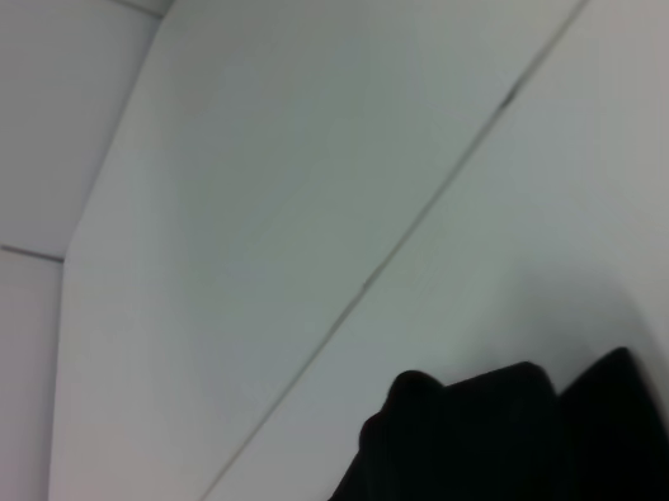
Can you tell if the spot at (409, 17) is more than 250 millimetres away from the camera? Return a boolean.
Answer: true
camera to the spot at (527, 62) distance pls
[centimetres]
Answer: 31 centimetres
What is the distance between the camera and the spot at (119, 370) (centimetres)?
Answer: 74 centimetres
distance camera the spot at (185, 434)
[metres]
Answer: 0.55 metres
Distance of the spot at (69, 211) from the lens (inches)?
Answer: 43 inches
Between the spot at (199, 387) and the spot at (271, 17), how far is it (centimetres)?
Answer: 28 centimetres
